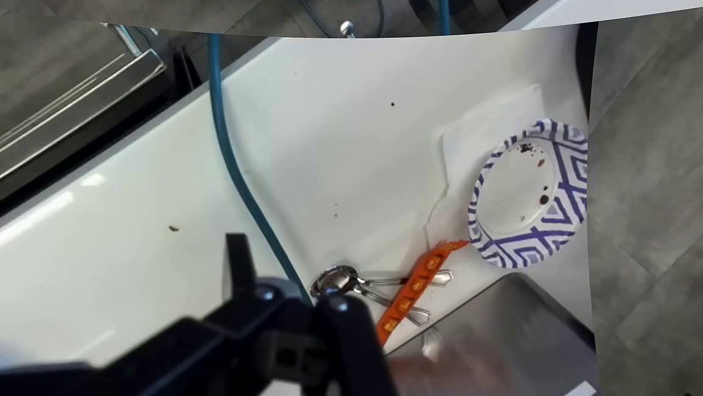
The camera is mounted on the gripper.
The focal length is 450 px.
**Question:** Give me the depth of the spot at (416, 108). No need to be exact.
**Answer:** 0.36 metres

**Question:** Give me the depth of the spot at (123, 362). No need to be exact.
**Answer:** 0.09 metres

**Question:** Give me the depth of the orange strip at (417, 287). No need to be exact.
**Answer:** 0.41 metres

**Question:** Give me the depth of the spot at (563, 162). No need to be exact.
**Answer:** 0.38 metres

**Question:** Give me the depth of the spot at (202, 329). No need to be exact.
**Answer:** 0.10 metres

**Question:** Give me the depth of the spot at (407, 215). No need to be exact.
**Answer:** 0.39 metres

